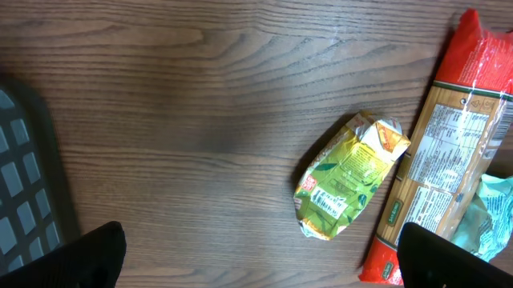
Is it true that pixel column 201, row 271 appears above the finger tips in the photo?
no

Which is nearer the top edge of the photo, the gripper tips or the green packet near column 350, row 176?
the green packet near column 350, row 176

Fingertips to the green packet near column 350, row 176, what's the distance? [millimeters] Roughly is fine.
175mm

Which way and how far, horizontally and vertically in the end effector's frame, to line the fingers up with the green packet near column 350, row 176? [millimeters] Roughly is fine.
right 88mm, then down 63mm

